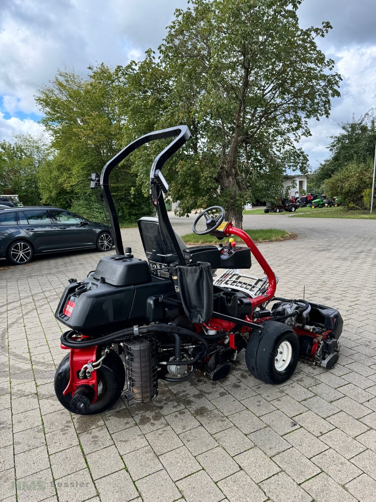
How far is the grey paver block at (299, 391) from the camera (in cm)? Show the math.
Opposite edges: (280, 387), (313, 395)
Physical size ≈ 30.3 cm
Size in pixels = √((313 − 280)² + (395 − 387)²) = 34 px
Focal length ≈ 350 px
Depth = focal length × physical size ÷ size in pixels = 350 × 30.3 ÷ 34 = 311.9 cm
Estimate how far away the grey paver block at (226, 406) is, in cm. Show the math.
Opposite edges: (212, 400), (245, 408)
Physical size ≈ 28.4 cm
Size in pixels = √((245 − 212)² + (408 − 400)²) = 34 px
Depth = focal length × physical size ÷ size in pixels = 350 × 28.4 ÷ 34 = 292.4 cm
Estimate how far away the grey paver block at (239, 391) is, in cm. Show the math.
Opposite edges: (223, 387), (256, 395)
Physical size ≈ 30.2 cm
Size in pixels = √((256 − 223)² + (395 − 387)²) = 34 px
Depth = focal length × physical size ÷ size in pixels = 350 × 30.2 ÷ 34 = 310.9 cm
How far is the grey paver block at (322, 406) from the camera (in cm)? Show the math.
Opposite edges: (301, 402), (339, 410)
Physical size ≈ 32.0 cm
Size in pixels = √((339 − 301)² + (410 − 402)²) = 39 px
Depth = focal length × physical size ÷ size in pixels = 350 × 32.0 ÷ 39 = 287.2 cm
